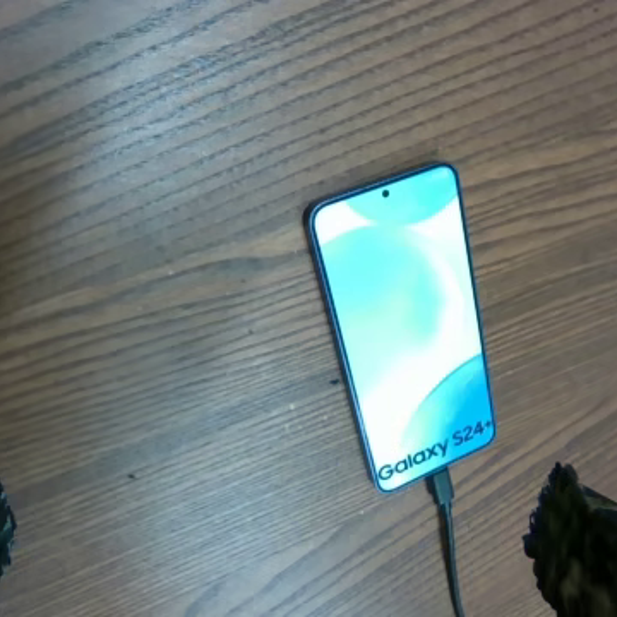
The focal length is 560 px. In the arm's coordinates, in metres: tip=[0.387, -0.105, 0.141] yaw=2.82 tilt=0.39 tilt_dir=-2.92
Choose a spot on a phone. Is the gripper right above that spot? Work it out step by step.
Phone: pixel (386, 228)
Going straight down, the gripper lands at: (161, 303)
Offset right in the picture ≈ 0.099 m
Offset up in the picture ≈ 0.029 m
Picture right, in the arm's axes = (cos(yaw), sin(yaw)) = (cos(2.82), sin(2.82)) = (-0.949, 0.316)
Picture up, in the arm's axes = (-sin(yaw), cos(yaw)) = (-0.316, -0.949)
Move = offset right × picture right + offset up × picture up = 0.099 × (-0.949, 0.316) + 0.029 × (-0.316, -0.949) = (-0.103, 0.004) m
Target = tip + move = (0.387, -0.105) + (-0.103, 0.004) = (0.284, -0.101) m
Distance to move = √((-0.103)² + 0.004²) = 0.103 m
Lined up (within 0.02 m)? 0.103 ≥ 0.02, so no
